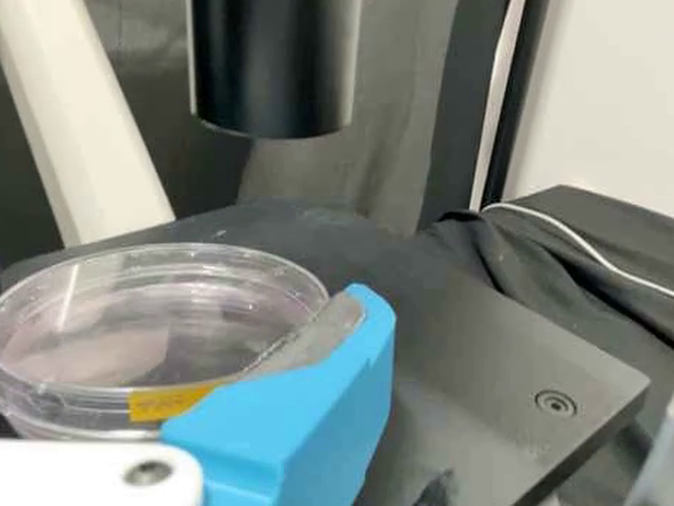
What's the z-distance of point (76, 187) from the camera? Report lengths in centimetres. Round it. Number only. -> 27
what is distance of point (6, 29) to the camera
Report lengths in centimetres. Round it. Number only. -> 28
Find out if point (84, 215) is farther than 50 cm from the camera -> Nope.
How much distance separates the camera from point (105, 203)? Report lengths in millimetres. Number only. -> 268
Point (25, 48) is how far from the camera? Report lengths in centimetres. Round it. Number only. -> 28
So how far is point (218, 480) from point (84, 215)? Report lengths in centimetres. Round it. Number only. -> 22
